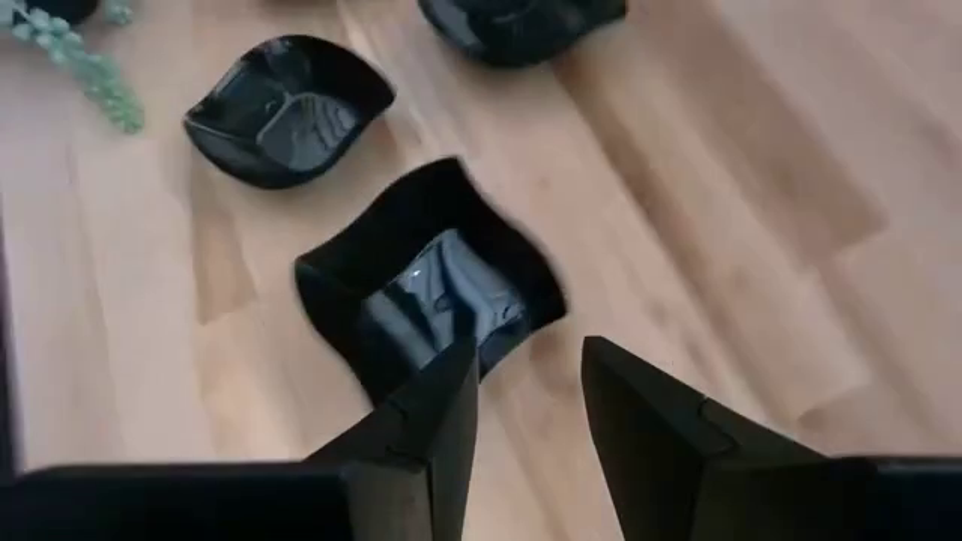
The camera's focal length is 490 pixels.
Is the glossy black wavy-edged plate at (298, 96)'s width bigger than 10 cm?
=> no
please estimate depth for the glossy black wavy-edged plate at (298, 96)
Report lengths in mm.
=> 251 mm
